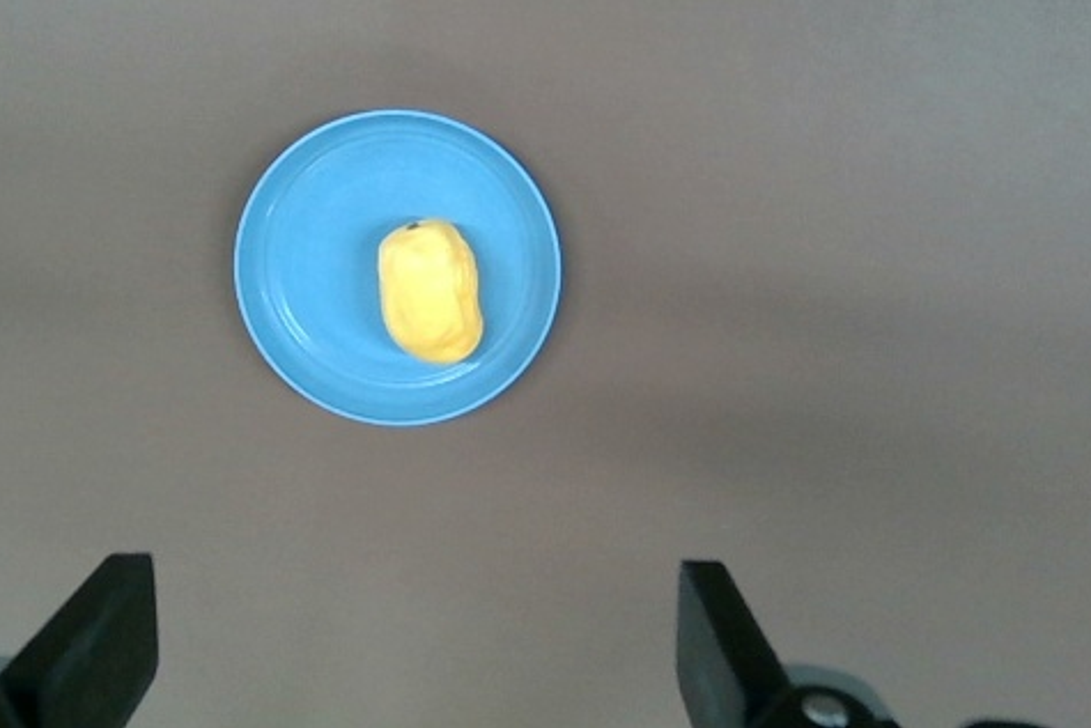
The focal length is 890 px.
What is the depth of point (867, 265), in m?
0.566
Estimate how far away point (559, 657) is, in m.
0.629
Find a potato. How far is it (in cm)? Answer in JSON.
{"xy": [428, 290], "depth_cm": 51.9}
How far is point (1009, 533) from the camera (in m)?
0.604
